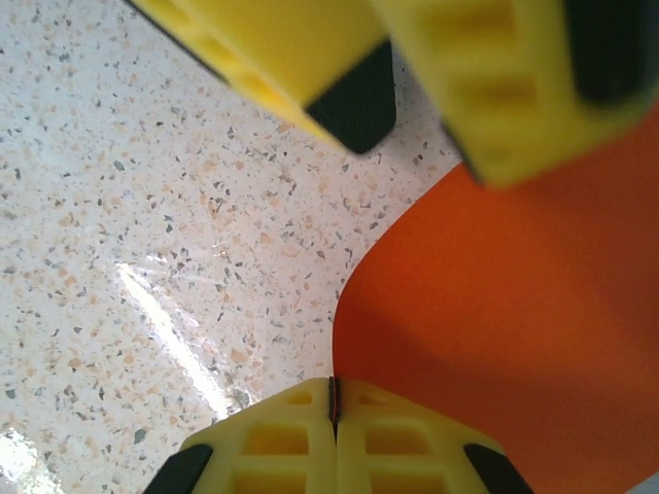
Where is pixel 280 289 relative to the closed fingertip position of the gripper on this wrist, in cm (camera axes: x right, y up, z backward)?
(-1.7, 2.2, -3.5)

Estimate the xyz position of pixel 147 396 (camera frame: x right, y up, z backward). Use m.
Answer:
(-0.059, -0.047, -0.129)

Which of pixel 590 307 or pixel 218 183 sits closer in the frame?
pixel 590 307

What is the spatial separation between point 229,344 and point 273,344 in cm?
1.4

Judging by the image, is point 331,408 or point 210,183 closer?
point 331,408

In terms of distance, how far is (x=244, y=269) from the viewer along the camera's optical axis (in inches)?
5.11

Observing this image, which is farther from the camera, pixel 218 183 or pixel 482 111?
pixel 218 183

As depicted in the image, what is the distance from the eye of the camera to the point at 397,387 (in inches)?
4.73

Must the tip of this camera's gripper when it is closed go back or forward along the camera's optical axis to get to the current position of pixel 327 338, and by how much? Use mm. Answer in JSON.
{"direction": "forward", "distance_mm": 32}

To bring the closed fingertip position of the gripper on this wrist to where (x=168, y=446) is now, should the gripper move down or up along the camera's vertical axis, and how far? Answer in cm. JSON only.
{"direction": "down", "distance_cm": 2.7}

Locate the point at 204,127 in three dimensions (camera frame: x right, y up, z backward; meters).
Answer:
(-0.043, 0.042, -0.137)

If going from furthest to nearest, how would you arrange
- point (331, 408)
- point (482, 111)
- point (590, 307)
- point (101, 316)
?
1. point (101, 316)
2. point (590, 307)
3. point (331, 408)
4. point (482, 111)

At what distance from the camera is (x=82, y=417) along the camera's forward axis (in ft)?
0.43

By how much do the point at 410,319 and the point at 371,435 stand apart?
56mm

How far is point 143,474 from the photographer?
0.13 m

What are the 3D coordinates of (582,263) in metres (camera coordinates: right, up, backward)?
(0.071, -0.004, -0.112)

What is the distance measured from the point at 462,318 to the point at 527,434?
0.04 metres

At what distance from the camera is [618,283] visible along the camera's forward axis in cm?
10.9

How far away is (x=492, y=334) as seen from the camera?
0.382ft

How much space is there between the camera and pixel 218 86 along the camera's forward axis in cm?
13.7

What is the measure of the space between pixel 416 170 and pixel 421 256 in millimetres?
27

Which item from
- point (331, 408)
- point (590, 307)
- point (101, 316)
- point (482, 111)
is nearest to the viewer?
point (482, 111)

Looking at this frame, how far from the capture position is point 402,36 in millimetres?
43

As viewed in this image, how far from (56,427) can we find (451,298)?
135mm

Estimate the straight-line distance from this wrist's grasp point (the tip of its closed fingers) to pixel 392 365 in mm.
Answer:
33

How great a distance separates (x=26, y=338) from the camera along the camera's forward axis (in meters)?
0.14
